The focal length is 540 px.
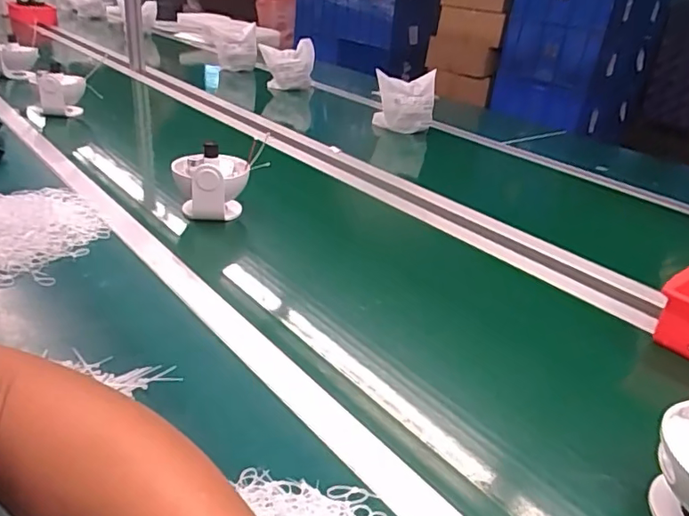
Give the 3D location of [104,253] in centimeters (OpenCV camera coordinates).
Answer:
(-32.0, -0.5, 72.5)

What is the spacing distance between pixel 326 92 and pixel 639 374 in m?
1.332

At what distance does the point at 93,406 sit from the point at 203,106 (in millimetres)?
1267

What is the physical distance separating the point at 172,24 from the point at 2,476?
2471mm

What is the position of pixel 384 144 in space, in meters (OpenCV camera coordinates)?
(0.104, -0.298, 1.424)

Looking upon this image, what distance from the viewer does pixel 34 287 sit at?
2.111 feet

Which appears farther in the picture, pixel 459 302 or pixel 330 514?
pixel 459 302

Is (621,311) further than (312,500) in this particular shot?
Yes

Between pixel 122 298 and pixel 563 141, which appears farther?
pixel 563 141

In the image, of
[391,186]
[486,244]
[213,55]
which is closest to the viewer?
[486,244]

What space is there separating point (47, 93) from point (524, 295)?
1092 mm

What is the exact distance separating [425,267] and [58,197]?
572mm

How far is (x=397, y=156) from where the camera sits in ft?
4.582

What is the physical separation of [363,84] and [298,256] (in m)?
1.561

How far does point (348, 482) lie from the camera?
0.436 metres

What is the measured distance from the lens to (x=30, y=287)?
0.642m

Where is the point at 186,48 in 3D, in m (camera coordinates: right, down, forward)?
(-0.704, -0.935, 2.419)

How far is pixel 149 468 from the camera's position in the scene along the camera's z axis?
0.283 metres

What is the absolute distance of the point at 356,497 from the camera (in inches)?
16.53

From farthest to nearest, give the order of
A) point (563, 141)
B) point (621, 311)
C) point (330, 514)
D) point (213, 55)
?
point (213, 55), point (563, 141), point (621, 311), point (330, 514)

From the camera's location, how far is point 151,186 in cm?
143.9

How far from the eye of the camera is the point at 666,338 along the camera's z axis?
2.094 feet

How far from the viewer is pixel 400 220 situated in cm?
93.2
